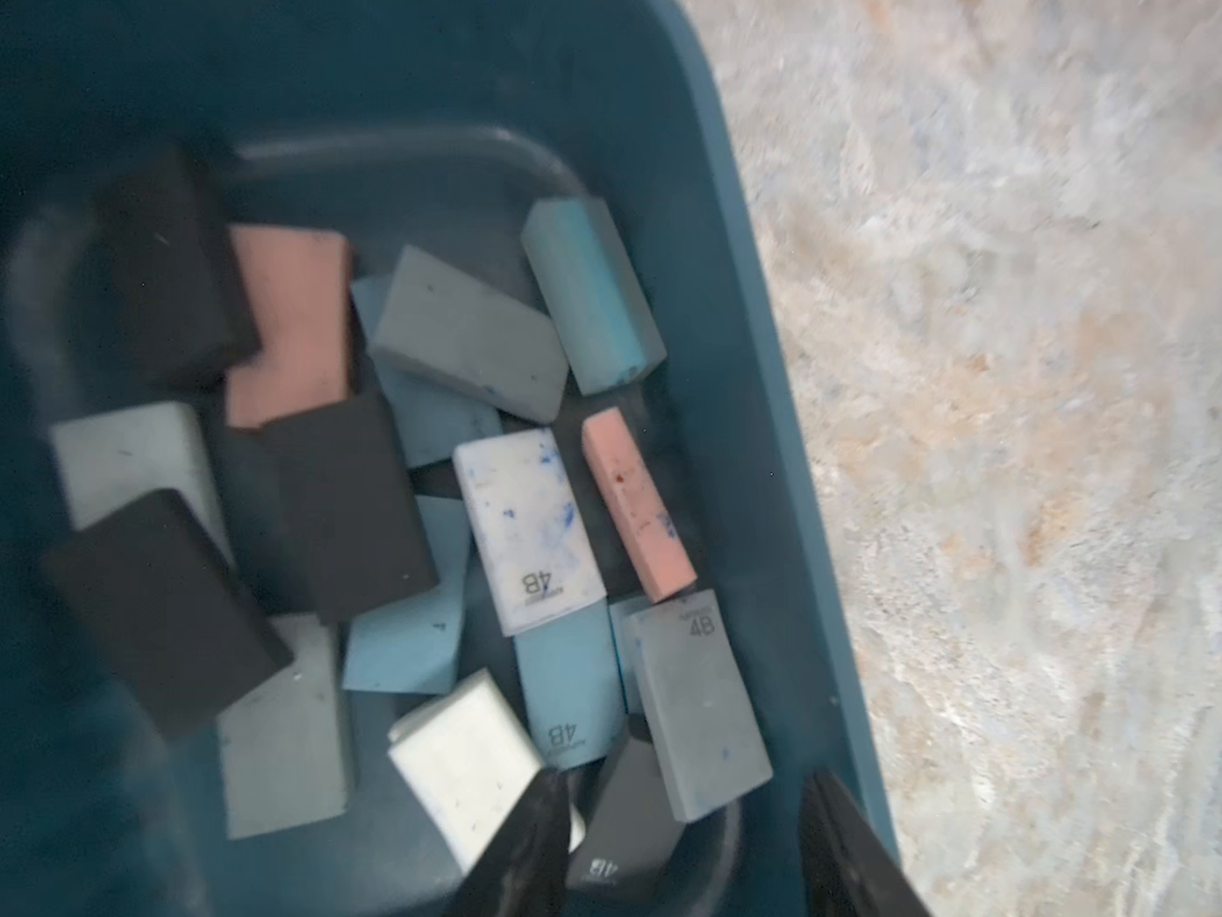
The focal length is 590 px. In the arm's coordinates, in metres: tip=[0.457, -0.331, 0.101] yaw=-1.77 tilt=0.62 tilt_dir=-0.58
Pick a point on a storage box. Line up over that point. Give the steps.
Storage box: at (422, 32)
Spot straight below the gripper: (638, 703)
Offset right in the picture ≈ -0.051 m
Offset up in the picture ≈ 0.140 m
Picture right, in the arm's axes = (cos(yaw), sin(yaw)) = (cos(-1.77), sin(-1.77)) = (-0.198, -0.980)
Picture up, in the arm's axes = (-sin(yaw), cos(yaw)) = (0.980, -0.198)
Move = offset right * picture right + offset up * picture up = -0.051 * (-0.198, -0.980) + 0.140 * (0.980, -0.198) = (0.147, 0.022) m
New position = tip + move = (0.457, -0.331) + (0.147, 0.022) = (0.604, -0.309) m
Distance to move = sqrt(0.147^2 + 0.022^2) = 0.149 m
Lined up before the move (within 0.02 m)? 0.149 >= 0.02, so no
